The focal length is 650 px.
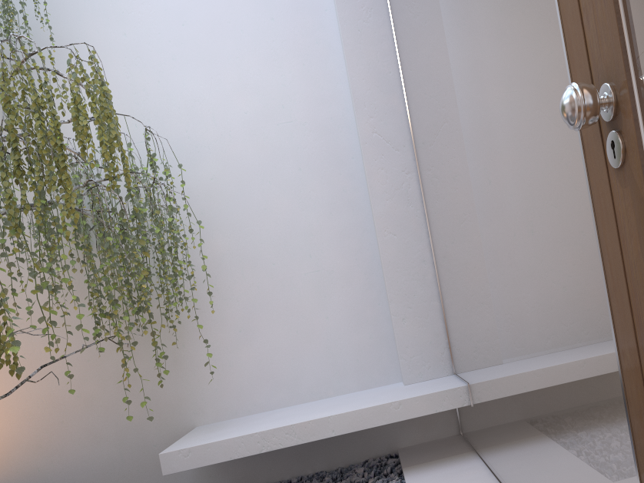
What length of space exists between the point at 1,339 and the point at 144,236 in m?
1.34

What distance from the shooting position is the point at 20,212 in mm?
2914

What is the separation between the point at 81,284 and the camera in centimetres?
396

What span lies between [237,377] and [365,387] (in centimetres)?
72

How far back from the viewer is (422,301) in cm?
365

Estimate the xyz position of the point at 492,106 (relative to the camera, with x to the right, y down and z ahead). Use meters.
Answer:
(0.45, -0.37, 1.76)

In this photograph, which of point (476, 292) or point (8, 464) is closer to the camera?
point (476, 292)

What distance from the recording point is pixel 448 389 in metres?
3.11

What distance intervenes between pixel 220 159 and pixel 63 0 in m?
1.17

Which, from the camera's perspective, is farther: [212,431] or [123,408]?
[123,408]

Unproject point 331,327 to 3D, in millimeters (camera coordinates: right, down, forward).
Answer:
(60, 501, 3854)

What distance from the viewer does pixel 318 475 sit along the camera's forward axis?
3.73 m

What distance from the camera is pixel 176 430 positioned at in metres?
3.85

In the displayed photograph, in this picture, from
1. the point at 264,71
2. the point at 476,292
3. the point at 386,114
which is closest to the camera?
the point at 476,292

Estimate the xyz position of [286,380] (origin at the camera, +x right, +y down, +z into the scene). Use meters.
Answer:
(-0.19, 0.80, 3.84)

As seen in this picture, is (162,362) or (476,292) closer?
(476,292)

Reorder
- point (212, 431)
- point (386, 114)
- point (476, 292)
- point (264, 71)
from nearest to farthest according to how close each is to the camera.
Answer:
point (476, 292), point (212, 431), point (386, 114), point (264, 71)

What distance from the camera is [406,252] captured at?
3.68m

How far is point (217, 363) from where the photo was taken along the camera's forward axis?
387 cm

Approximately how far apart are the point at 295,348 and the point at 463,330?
1.21 m

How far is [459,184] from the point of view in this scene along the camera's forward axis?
8.06ft

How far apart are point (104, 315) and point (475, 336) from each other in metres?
1.78

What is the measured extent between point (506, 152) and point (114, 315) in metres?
2.09
